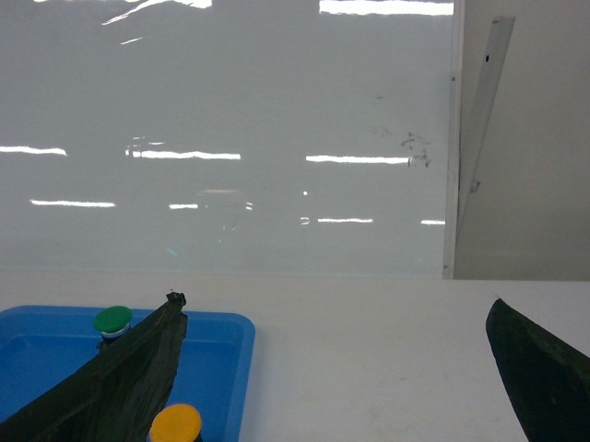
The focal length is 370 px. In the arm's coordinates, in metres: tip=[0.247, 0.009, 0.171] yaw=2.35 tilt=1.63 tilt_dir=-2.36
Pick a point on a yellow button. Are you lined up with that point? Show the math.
Yellow button: at (175, 422)
Going straight down, the gripper lands: below the image
Gap right in the image ≈ -0.102 m
Gap up in the image ≈ 0.105 m
Image right, in the arm's axes = (cos(yaw), sin(yaw)) = (cos(2.35), sin(2.35)) = (-0.703, 0.711)
Image up, in the arm's axes = (-sin(yaw), cos(yaw)) = (-0.711, -0.703)
Move = gap right * image right + gap up * image up = -0.102 * (-0.703, 0.711) + 0.105 * (-0.711, -0.703) = (-0.003, -0.146) m
New position = tip + move = (0.247, 0.009) + (-0.003, -0.146) = (0.244, -0.137) m
Distance to move = sqrt((-0.003)^2 + (-0.146)^2) = 0.146 m
Lined up (within 0.02 m)? 0.146 >= 0.02, so no
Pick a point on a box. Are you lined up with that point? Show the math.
Box: at (221, 368)
Going straight down, the gripper lands: below the image
Gap right in the image ≈ -0.098 m
Gap up in the image ≈ 0.226 m
Image right, in the arm's axes = (cos(yaw), sin(yaw)) = (cos(2.35), sin(2.35)) = (-0.703, 0.711)
Image up, in the arm's axes = (-sin(yaw), cos(yaw)) = (-0.711, -0.703)
Move = gap right * image right + gap up * image up = -0.098 * (-0.703, 0.711) + 0.226 * (-0.711, -0.703) = (-0.092, -0.229) m
New position = tip + move = (0.247, 0.009) + (-0.092, -0.229) = (0.155, -0.220) m
Distance to move = sqrt((-0.092)^2 + (-0.229)^2) = 0.247 m
Lined up (within 0.02 m)? 0.247 >= 0.02, so no
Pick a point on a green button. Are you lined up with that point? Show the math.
Green button: at (112, 319)
Going straight down, the gripper lands: below the image
Gap right in the image ≈ -0.203 m
Gap up in the image ≈ 0.216 m
Image right, in the arm's axes = (cos(yaw), sin(yaw)) = (cos(2.35), sin(2.35)) = (-0.703, 0.711)
Image up, in the arm's axes = (-sin(yaw), cos(yaw)) = (-0.711, -0.703)
Move = gap right * image right + gap up * image up = -0.203 * (-0.703, 0.711) + 0.216 * (-0.711, -0.703) = (-0.011, -0.296) m
New position = tip + move = (0.247, 0.009) + (-0.011, -0.296) = (0.236, -0.287) m
Distance to move = sqrt((-0.011)^2 + (-0.296)^2) = 0.296 m
Lined up (within 0.02 m)? 0.296 >= 0.02, so no
